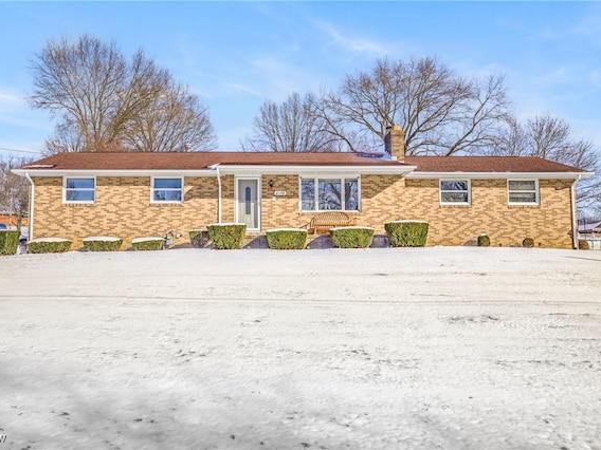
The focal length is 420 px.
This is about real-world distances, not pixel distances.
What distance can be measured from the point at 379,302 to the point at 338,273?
8.84 feet

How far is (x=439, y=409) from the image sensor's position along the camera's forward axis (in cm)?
284

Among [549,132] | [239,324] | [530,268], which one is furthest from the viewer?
[549,132]

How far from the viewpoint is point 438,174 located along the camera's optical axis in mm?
17079

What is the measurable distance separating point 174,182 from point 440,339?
13.9m

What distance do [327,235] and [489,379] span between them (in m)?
12.7

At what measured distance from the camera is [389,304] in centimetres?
592

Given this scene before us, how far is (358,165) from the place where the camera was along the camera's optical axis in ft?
53.1

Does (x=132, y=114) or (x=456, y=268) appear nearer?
(x=456, y=268)

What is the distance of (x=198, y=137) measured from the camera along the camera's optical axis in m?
36.3

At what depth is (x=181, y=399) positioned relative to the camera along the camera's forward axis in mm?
2906

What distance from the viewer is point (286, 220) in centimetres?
1643

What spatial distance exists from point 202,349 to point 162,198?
13292 mm

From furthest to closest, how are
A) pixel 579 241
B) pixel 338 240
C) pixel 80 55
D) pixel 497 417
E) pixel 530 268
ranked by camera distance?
pixel 80 55, pixel 579 241, pixel 338 240, pixel 530 268, pixel 497 417

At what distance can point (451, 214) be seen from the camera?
17287 millimetres

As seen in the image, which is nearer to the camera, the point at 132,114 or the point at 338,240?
the point at 338,240

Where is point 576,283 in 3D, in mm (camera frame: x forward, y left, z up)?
(7589, -4806, -1025)

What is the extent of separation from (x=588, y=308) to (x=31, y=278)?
9.60 metres

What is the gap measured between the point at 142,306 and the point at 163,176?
449 inches

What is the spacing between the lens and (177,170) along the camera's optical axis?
15985 mm

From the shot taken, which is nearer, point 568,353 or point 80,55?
point 568,353

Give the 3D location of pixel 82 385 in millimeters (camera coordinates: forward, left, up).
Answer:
(3133, 1641, -1204)

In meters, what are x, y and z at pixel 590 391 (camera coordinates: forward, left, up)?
(3.19, -2.13, -1.22)
